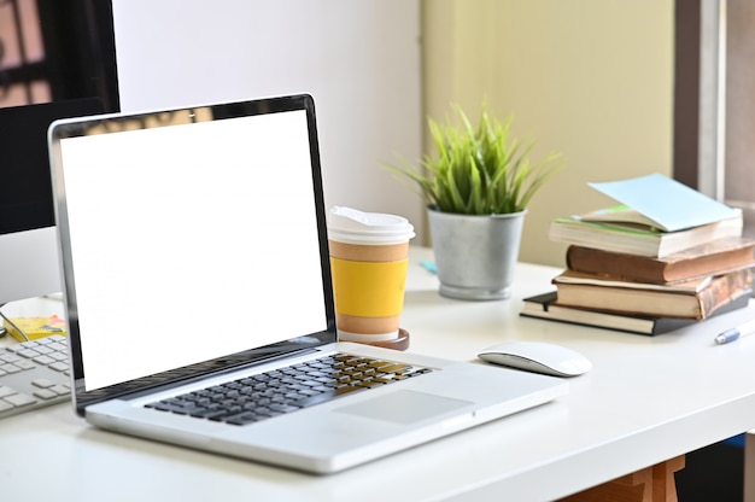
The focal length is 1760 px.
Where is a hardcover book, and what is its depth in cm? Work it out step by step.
Position in the image: (614, 319)
Endpoints: (520, 314), (744, 307)
Size in pixels = sqrt((744 - 520)^2 + (314 - 307)^2) = 224 px
Actual size: about 21.7 cm
Distance = focal length * actual size / size in pixels = 1760 * 21.7 / 224 = 170.5 cm
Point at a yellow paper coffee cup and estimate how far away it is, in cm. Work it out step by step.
Position in the image: (368, 272)
Endpoints: (367, 212), (369, 342)
Size in pixels = sqrt((369 - 367)^2 + (342 - 212)^2) = 130 px
Actual size: about 11.8 cm
Distance = focal length * actual size / size in pixels = 1760 * 11.8 / 130 = 159.8 cm
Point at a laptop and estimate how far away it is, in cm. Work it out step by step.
Position in the image: (236, 298)
Endpoints: (48, 139), (417, 443)
Size in pixels = sqrt((417 - 48)^2 + (443 - 139)^2) = 478 px
Actual size: about 38.6 cm
Distance = focal length * actual size / size in pixels = 1760 * 38.6 / 478 = 142.1 cm
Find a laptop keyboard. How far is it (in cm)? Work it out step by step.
Position in the image: (288, 390)
Endpoints: (148, 407), (428, 368)
Size in pixels = sqrt((428 - 148)^2 + (407 - 368)^2) = 283 px
Actual size: about 22.6 cm
Distance = focal length * actual size / size in pixels = 1760 * 22.6 / 283 = 140.6 cm
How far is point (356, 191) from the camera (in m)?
2.32
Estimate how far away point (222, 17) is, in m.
2.12
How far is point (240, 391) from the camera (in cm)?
141.0
